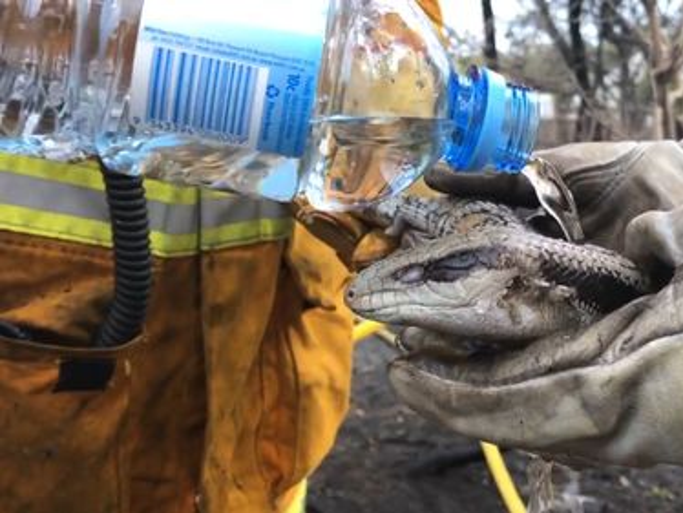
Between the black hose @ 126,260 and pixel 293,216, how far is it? 0.25 meters
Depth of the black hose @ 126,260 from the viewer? 1.65 meters
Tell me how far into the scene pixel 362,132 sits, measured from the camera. 1.66 meters
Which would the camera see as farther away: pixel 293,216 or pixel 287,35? pixel 293,216
